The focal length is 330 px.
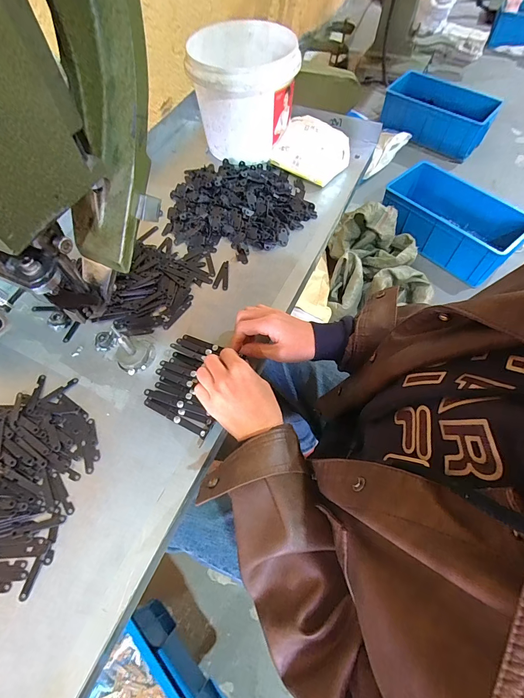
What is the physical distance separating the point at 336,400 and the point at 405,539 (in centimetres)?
26.2

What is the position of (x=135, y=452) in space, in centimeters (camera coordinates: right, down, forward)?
(-14.6, 11.9, 38.2)

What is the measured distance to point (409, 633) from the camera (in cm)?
16.9

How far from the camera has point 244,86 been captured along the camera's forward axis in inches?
20.10

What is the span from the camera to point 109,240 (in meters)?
0.294

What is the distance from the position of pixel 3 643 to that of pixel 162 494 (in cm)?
17.9

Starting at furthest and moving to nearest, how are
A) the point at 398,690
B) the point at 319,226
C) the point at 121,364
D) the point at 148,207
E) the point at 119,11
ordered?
the point at 319,226, the point at 121,364, the point at 148,207, the point at 119,11, the point at 398,690

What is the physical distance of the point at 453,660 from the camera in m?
0.151

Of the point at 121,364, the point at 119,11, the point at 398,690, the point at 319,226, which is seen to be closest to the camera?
the point at 398,690

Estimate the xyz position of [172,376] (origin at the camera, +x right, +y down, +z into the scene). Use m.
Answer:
(-0.113, 0.034, 0.420)

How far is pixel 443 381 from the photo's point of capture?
0.780ft

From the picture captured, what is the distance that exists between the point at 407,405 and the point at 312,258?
32.4 centimetres

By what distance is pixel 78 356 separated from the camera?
0.442 m

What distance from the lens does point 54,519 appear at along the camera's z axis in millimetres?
349

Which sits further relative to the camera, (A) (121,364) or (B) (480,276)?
(B) (480,276)

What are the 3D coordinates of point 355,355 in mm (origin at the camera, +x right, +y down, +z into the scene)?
(110, 8, 393)

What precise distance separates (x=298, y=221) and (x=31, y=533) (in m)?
0.543

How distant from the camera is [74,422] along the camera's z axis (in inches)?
15.62

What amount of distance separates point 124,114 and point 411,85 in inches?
100.95

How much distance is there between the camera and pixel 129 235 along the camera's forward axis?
29.2cm

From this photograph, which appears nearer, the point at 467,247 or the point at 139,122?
the point at 139,122

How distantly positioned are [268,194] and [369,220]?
3.105 feet
